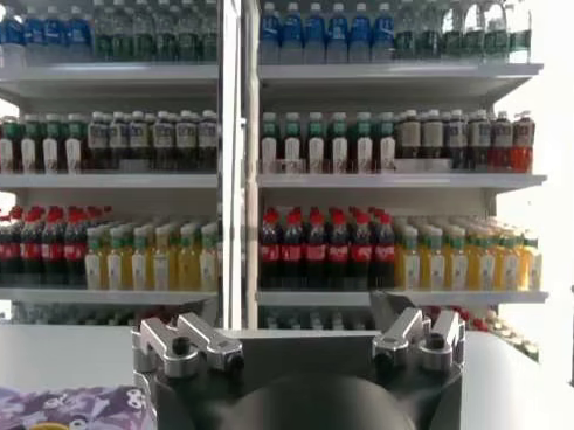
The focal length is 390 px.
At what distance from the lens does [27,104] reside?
1.538m

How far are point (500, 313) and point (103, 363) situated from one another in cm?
135.5

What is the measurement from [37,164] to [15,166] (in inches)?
3.02

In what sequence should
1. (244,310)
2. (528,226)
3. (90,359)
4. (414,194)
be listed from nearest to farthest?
(90,359) < (244,310) < (528,226) < (414,194)

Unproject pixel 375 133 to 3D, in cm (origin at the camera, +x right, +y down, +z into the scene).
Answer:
(27.5, -25.2, 120.7)

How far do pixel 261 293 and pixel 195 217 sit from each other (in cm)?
49.3

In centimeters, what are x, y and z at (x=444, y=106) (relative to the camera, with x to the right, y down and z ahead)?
(60.4, -41.4, 148.8)

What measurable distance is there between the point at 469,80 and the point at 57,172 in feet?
4.462

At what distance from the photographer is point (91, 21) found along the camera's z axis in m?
1.257

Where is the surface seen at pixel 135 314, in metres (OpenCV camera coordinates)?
(-0.547, 0.359, 1.385)

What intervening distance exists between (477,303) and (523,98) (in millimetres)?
803

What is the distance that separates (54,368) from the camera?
1.649ft

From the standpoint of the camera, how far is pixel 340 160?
1203 millimetres

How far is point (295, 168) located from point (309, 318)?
1.681 ft

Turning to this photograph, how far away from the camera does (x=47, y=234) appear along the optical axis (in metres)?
1.206

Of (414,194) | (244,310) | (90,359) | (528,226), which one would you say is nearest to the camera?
(90,359)

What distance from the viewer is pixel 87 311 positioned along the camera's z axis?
1.407m

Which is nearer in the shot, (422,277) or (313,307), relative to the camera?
(422,277)

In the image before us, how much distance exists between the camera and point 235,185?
1068mm

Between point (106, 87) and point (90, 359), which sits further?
point (106, 87)

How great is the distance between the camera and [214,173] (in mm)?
1213

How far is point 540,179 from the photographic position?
1.154m

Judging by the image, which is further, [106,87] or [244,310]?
[106,87]
